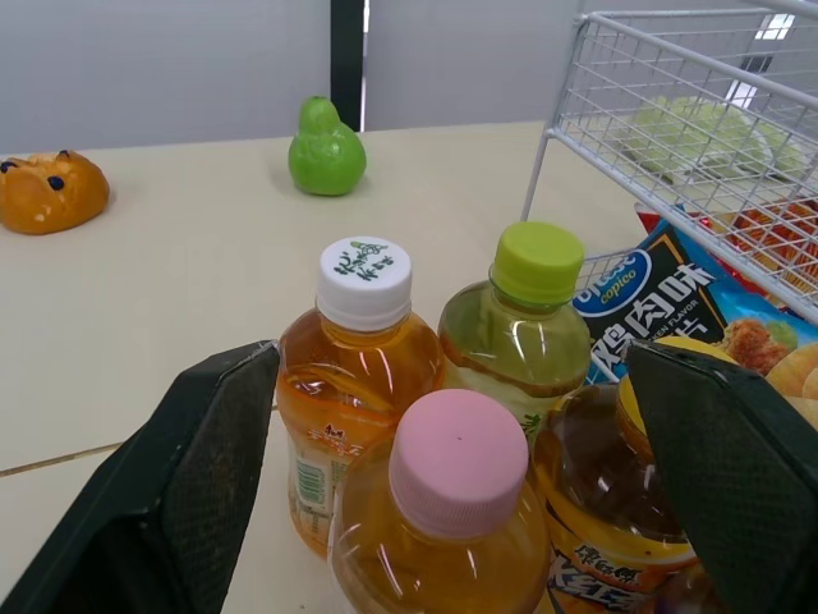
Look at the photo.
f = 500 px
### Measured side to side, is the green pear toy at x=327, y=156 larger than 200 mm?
No.

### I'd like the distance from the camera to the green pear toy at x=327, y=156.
46.7 cm.

